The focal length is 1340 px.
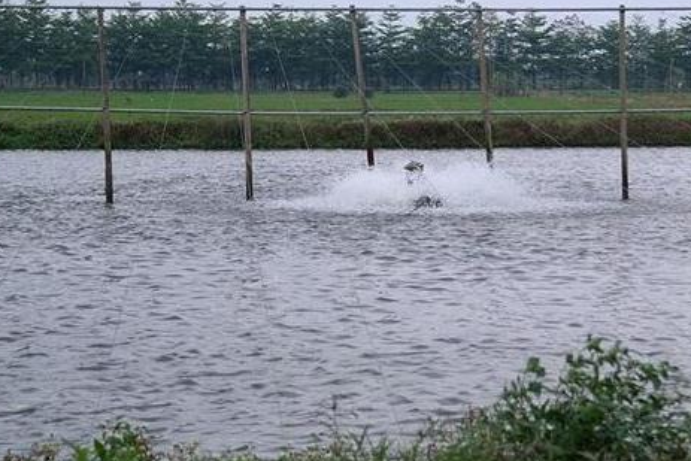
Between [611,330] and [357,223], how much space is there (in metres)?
9.83

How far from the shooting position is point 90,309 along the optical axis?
13561 millimetres

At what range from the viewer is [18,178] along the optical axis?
30841 millimetres

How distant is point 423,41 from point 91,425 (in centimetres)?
3646

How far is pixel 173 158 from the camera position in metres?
37.1

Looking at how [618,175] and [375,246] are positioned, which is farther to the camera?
[618,175]

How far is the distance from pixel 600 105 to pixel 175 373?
34.9m

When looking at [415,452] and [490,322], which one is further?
[490,322]

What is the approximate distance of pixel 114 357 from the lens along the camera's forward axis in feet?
36.7

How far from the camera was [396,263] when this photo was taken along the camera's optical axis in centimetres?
1692

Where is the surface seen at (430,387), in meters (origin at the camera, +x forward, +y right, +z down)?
(9.99, 0.63, 1.17)

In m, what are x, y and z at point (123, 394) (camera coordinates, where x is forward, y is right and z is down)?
(9.85, -1.64, 1.21)

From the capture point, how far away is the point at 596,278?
1576 cm

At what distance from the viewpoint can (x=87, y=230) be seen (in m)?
20.7

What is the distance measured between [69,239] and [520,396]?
13.2 metres

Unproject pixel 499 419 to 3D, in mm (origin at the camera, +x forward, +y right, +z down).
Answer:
(7346, 842, 1039)

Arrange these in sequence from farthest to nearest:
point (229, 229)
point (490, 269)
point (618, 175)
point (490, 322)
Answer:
1. point (618, 175)
2. point (229, 229)
3. point (490, 269)
4. point (490, 322)

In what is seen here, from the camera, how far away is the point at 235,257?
17635 mm

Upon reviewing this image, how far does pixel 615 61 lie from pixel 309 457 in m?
36.5

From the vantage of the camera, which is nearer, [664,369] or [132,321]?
[664,369]

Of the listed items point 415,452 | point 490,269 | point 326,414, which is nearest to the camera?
point 415,452

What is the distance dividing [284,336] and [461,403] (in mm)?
2991

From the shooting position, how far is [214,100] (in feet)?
176
